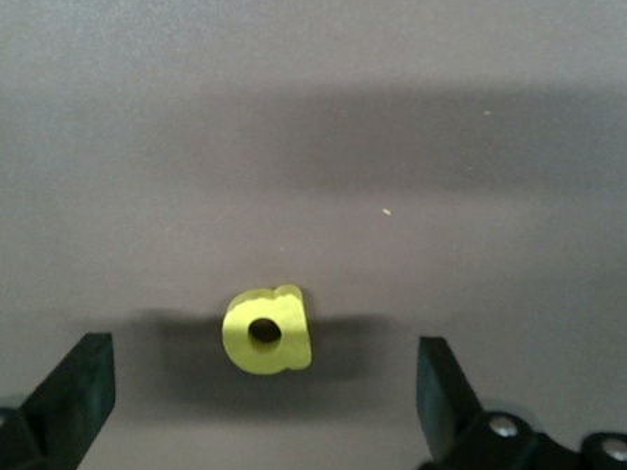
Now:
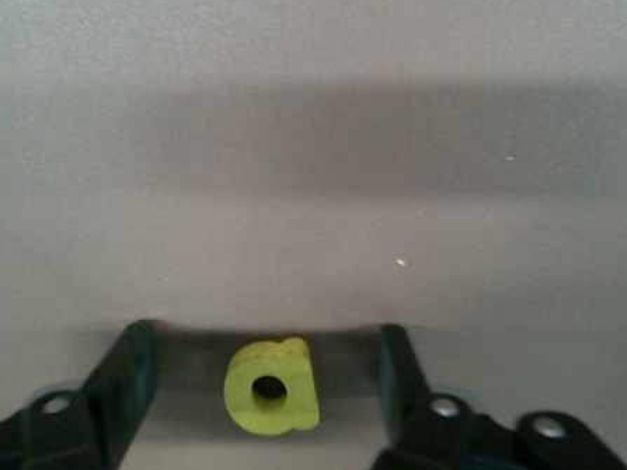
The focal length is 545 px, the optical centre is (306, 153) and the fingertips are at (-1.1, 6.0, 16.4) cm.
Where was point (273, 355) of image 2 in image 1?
[268, 299]
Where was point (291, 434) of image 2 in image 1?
[285, 374]
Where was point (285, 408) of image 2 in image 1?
[279, 349]
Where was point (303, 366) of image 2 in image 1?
[296, 309]
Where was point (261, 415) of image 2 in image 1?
[257, 356]
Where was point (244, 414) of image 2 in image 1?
[241, 355]
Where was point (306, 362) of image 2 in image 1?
[299, 305]
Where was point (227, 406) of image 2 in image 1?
[225, 346]
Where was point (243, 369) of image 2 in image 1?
[240, 311]
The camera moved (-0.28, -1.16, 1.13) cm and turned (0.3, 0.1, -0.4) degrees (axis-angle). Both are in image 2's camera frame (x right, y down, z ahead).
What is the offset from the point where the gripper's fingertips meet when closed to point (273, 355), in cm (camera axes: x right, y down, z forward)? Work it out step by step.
In image 1: (268, 299)
Lens distortion: small
Corrected for the turn = (268, 299) rotated by (-0.3, -0.1, 0.4) degrees = (266, 302)
Shift in y = 302 - 355 = -53 px
Pixels from centre = 302 - 153 = 149 px
Depth = (focal length × move down - pixels from centre × move ahead) / shift = (545 × (-1.16) - 149 × 1.13) / (-53) = (-632.2 - 168.37) / (-53) = -800.57 / (-53) = 15.1 cm
Right of the camera = (x - centre x) × depth / focal length = (273 - 306) × 15.1 / 545 = -0.9 cm
Down from the camera = (y - centre y) × depth / focal length = (355 - 153) × 15.1 / 545 = 5.6 cm
Offset = (right, down, depth) - fingertips = (-0.9, 5.6, 15.1) - (-1.1, 6.0, 16.4) = (0.2, -0.4, -1.3) cm
Would the fingertips close on that exact spot? yes
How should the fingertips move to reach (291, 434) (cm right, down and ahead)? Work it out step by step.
In image 1: (285, 374)
Lens distortion: small
Corrected for the turn = (285, 374) rotated by (-0.3, -0.1, 0.4) degrees = (282, 377)
Shift in y = 377 - 434 = -57 px
Pixels from centre = 377 - 153 = 224 px
Depth = (focal length × move down - pixels from centre × move ahead) / shift = (545 × (-1.16) - 224 × 1.13) / (-57) = (-632.2 - 253.12) / (-57) = -885.32 / (-57) = 15.5 cm
Right of the camera = (x - centre x) × depth / focal length = (291 - 306) × 15.5 / 545 = -0.4 cm
Down from the camera = (y - centre y) × depth / focal length = (434 - 153) × 15.5 / 545 = 8.0 cm
Offset = (right, down, depth) - fingertips = (-0.4, 8.0, 15.5) - (-1.1, 6.0, 16.4) = (0.7, 2.0, -0.9) cm
Would the fingertips close on that exact spot? no
